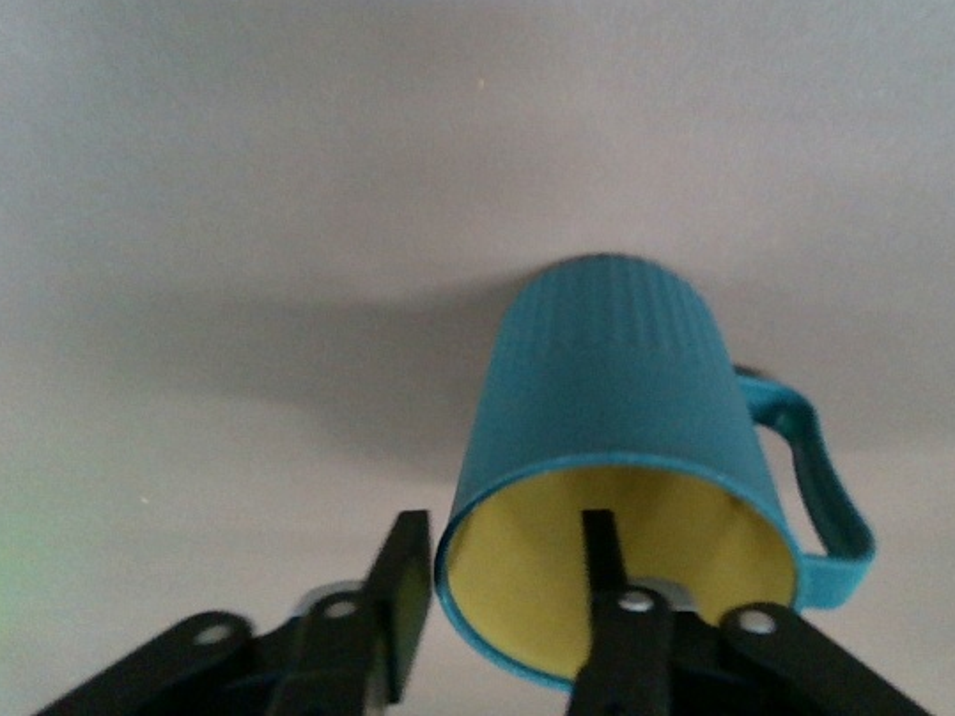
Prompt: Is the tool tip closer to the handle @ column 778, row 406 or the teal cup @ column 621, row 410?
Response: the teal cup

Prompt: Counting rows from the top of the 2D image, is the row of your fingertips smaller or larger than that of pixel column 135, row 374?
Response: larger

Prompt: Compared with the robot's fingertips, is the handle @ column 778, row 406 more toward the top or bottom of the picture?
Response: top

